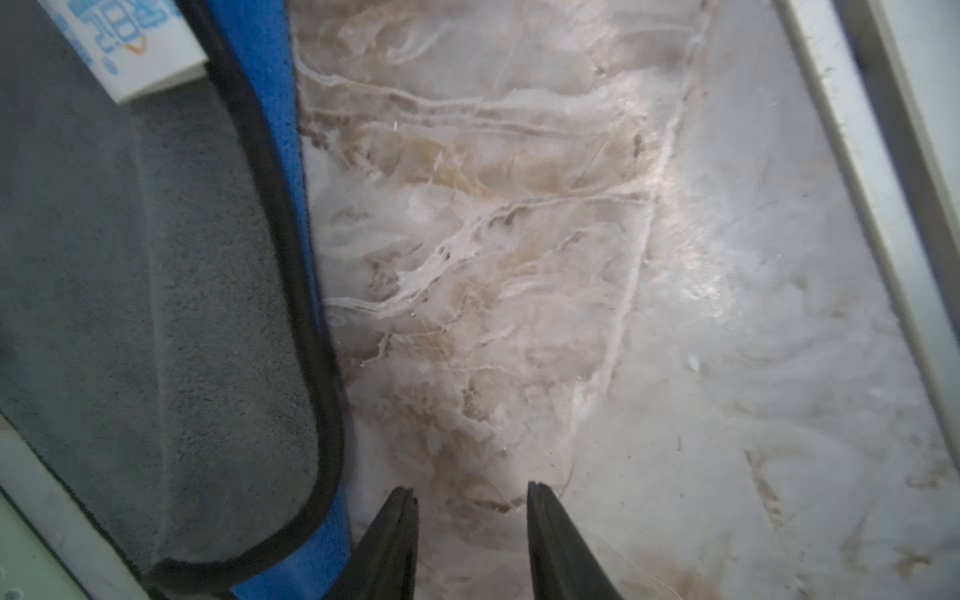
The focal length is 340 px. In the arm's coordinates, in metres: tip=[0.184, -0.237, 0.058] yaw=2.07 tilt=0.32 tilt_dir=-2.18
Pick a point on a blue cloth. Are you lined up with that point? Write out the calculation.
Blue cloth: pixel (251, 21)
Where the gripper would land: (492, 414)
Gap right in the picture ~ -0.082 m
Gap up in the picture ~ 0.137 m
Picture right, in the arm's axes = (cos(yaw), sin(yaw)) = (cos(2.07), sin(2.07)) = (-0.479, 0.878)
Picture up, in the arm's axes = (-sin(yaw), cos(yaw)) = (-0.878, -0.479)
Move = gap right * picture right + gap up * picture up = -0.082 * (-0.479, 0.878) + 0.137 * (-0.878, -0.479) = (-0.081, -0.138) m
New position = tip + move = (0.184, -0.237) + (-0.081, -0.138) = (0.103, -0.375) m
Distance to move = sqrt((-0.081)**2 + (-0.138)**2) = 0.160 m
Lined up (within 0.02 m)? 0.160 >= 0.02, so no
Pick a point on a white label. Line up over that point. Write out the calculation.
White label: pixel (131, 38)
Where the gripper would land: (492, 414)
Gap right in the picture ~ -0.097 m
Gap up in the picture ~ 0.119 m
Picture right, in the arm's axes = (cos(yaw), sin(yaw)) = (cos(2.07), sin(2.07)) = (-0.479, 0.878)
Picture up, in the arm's axes = (-sin(yaw), cos(yaw)) = (-0.878, -0.479)
Move = gap right * picture right + gap up * picture up = -0.097 * (-0.479, 0.878) + 0.119 * (-0.878, -0.479) = (-0.058, -0.142) m
New position = tip + move = (0.184, -0.237) + (-0.058, -0.142) = (0.126, -0.379) m
Distance to move = sqrt((-0.058)**2 + (-0.142)**2) = 0.153 m
Already lined up (within 0.02 m)? 0.153 >= 0.02, so no
